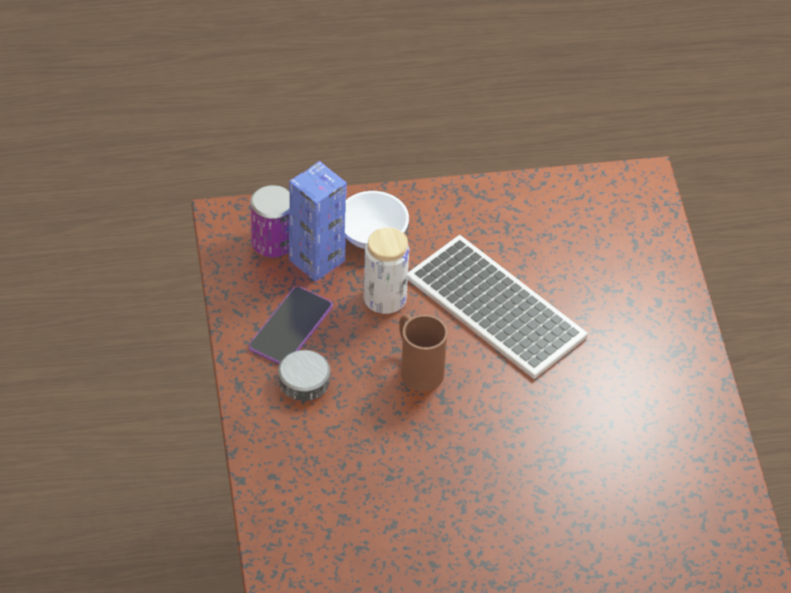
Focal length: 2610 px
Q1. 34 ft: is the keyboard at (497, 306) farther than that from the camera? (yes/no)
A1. No.

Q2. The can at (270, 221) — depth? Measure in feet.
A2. 14.4 ft.

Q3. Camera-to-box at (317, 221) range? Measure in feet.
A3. 14.2 ft.

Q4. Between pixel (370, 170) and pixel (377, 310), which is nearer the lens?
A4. Pixel (377, 310).

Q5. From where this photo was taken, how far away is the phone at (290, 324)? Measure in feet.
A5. 14.3 ft.

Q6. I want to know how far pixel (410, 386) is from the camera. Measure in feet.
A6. 14.1 ft.

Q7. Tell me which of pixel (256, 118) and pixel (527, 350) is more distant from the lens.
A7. Pixel (256, 118).

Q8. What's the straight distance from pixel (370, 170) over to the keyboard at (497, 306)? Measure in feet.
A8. 4.6 ft.

